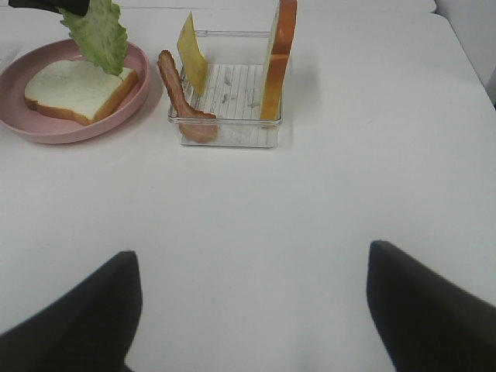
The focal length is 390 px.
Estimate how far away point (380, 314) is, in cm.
11.1
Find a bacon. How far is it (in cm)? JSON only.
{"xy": [202, 133], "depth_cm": 46.5}
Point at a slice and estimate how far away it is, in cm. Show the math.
Pixel: (71, 89)
Opposite edges: (28, 83), (123, 99)
Apparent size = √((123 - 28)² + (99 - 83)²) = 96 px
True size ≈ 13.2 cm
Distance from the camera = focal length × true size / apparent size = 390 × 13.2 / 96 = 53.6 cm
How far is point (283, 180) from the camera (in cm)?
44.4
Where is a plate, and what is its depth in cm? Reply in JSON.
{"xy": [32, 125], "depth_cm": 50.0}
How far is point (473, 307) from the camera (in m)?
0.080
